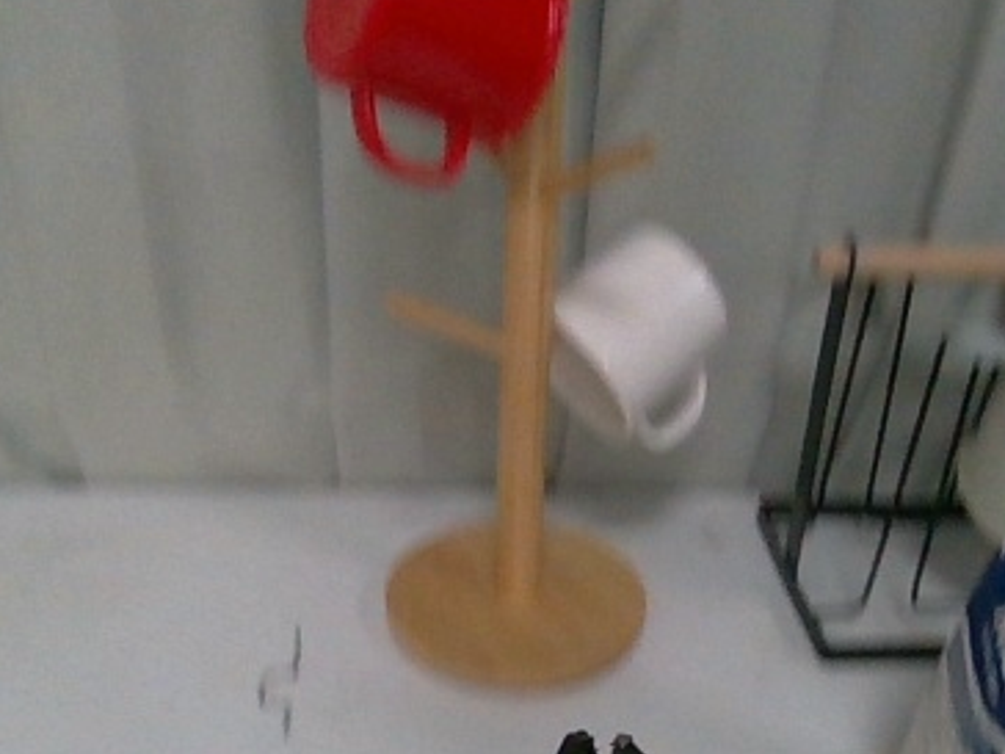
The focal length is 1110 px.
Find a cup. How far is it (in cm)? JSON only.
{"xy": [639, 316], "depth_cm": 46.4}
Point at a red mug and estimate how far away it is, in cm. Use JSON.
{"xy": [437, 12], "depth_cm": 35.3}
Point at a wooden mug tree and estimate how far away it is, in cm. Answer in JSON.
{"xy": [512, 603], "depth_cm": 52.2}
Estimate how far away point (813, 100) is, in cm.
48.8
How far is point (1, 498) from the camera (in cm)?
61.9
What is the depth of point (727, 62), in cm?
47.4
